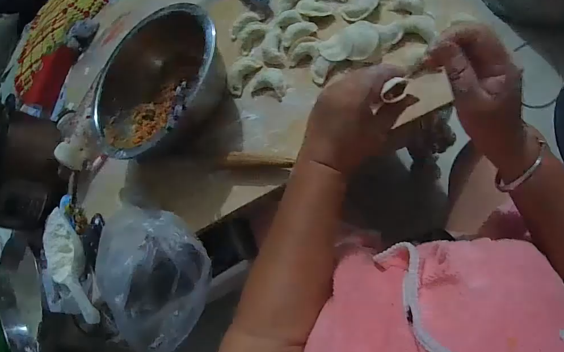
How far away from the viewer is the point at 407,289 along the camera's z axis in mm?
257

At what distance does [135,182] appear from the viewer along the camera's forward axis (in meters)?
0.564

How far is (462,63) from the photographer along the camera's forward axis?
23.4cm

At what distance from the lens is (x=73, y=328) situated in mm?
588

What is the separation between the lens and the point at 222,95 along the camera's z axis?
51.8 cm

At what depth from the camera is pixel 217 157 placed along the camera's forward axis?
516 mm

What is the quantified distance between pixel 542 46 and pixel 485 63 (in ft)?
2.828

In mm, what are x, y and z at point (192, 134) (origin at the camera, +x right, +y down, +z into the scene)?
(-137, -64, 521)

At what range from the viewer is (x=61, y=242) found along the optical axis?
0.621m

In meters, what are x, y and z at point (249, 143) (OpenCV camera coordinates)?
(-0.047, -0.046, 0.499)

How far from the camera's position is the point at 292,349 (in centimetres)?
27.2

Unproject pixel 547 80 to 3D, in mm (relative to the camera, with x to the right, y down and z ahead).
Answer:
(754, -309, 777)

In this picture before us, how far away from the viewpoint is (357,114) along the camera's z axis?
0.309m
